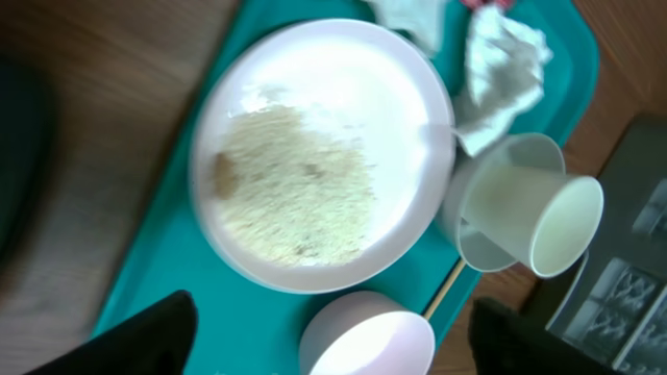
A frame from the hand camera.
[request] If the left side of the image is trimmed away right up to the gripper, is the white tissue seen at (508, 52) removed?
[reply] no
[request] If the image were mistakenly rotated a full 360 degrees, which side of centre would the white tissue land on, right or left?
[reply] right
